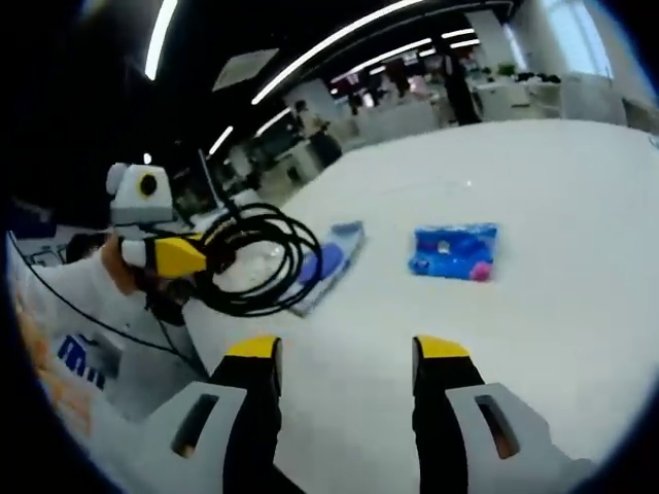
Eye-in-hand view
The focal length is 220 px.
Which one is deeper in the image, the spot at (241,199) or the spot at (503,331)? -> the spot at (241,199)
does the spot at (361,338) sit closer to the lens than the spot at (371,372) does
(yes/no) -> no
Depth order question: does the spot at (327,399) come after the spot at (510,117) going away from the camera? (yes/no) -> no
